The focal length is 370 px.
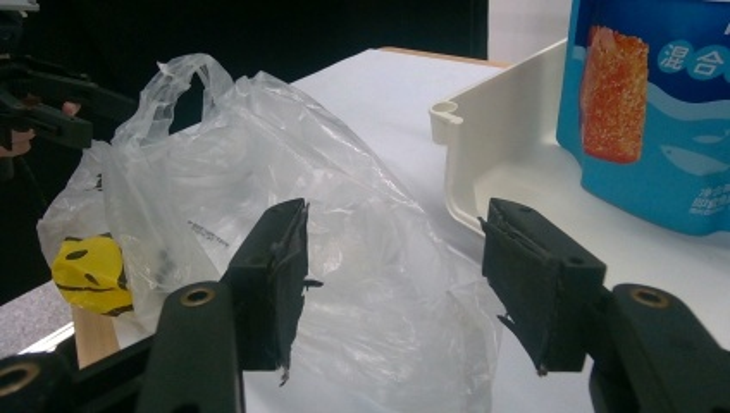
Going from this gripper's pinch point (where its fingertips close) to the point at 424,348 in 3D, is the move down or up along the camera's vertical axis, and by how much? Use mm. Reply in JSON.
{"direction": "down", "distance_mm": 71}

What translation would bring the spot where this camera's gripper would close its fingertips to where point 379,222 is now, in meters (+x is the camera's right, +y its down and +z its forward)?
(0.003, 0.003, 0.173)

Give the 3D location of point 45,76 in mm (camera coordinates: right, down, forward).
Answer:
(-291, -120, 339)

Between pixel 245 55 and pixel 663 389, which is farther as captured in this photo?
pixel 245 55

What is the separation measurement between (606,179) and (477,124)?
0.095 metres

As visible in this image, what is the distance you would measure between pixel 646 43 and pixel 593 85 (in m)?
0.047

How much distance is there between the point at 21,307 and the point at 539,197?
68.39 inches

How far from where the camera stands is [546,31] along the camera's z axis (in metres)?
1.634

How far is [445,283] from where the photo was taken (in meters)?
0.240

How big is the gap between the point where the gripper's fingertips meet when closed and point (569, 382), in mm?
140

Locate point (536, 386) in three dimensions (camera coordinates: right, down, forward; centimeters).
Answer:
(8.6, 8.9, 18.4)

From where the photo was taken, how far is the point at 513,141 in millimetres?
313

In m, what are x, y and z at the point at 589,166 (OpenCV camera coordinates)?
(0.161, -0.030, 0.264)

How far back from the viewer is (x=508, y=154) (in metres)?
0.316

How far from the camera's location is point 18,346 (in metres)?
1.180

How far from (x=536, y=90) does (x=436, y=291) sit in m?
0.189

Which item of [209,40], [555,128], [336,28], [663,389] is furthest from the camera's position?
[336,28]

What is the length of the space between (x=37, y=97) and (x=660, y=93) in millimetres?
489

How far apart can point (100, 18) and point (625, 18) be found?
1246 mm

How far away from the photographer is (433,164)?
34.9cm

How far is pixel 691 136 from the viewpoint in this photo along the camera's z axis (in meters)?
0.199

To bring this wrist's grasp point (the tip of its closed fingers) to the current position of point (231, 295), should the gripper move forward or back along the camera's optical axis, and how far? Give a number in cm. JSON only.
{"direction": "back", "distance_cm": 4.4}

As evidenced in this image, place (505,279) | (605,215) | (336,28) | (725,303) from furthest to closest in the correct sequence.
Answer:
1. (336,28)
2. (605,215)
3. (725,303)
4. (505,279)

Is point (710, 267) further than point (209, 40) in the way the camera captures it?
No

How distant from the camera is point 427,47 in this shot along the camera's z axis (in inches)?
63.60

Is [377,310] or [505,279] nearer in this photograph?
[505,279]

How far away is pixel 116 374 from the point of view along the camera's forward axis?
0.204 ft
